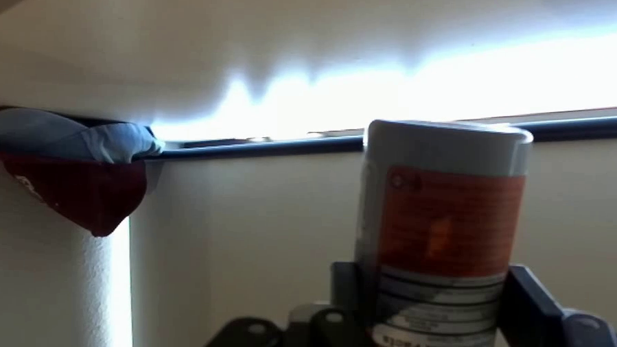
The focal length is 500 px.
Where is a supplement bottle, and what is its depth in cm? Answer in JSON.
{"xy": [446, 247], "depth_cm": 13.9}
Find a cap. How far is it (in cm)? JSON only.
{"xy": [84, 192], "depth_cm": 72.9}
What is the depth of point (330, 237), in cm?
64.2
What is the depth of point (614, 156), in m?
0.438
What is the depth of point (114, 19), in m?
0.310
